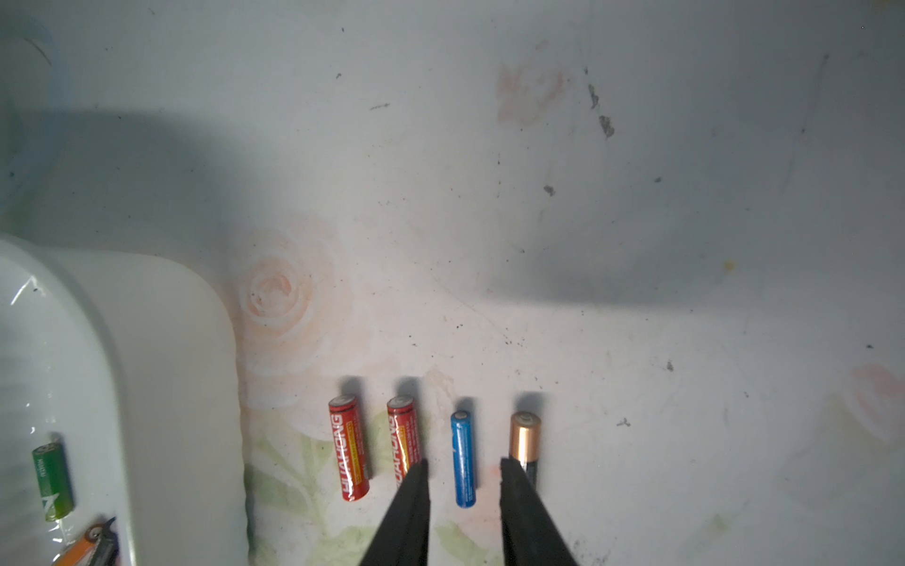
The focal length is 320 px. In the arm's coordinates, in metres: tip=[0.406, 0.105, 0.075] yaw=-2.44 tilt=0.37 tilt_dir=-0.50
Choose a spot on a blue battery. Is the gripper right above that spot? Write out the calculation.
Blue battery: pixel (463, 442)
Where the gripper would land: (472, 383)
Offset right in the picture ≈ -0.004 m
Offset up in the picture ≈ -0.024 m
Picture right, in the arm's axes = (cos(yaw), sin(yaw)) = (cos(-2.44), sin(-2.44)) = (-0.764, -0.645)
Picture up, in the arm's axes = (-sin(yaw), cos(yaw)) = (0.645, -0.764)
Move = offset right · picture right + offset up · picture up = -0.004 · (-0.764, -0.645) + (-0.024) · (0.645, -0.764) = (-0.012, 0.021) m
Goal = tip + move = (0.406, 0.105) + (-0.012, 0.021) = (0.394, 0.126) m
Distance to move = √((-0.012)² + 0.021²) = 0.024 m
Lined up (within 0.02 m)? 0.024 ≥ 0.02, so no
